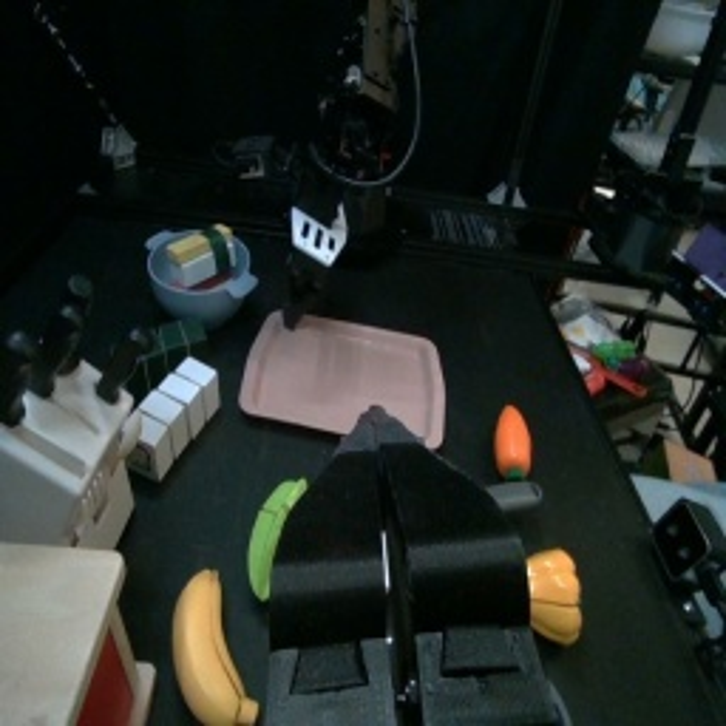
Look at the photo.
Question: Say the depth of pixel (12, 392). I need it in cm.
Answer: About 23.7 centimetres

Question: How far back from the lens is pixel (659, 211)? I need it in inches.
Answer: About 28.3 inches

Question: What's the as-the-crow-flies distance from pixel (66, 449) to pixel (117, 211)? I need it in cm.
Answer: About 55.6 centimetres

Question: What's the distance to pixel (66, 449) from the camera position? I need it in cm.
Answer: About 26.4 centimetres

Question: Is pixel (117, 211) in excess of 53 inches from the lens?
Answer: Nope

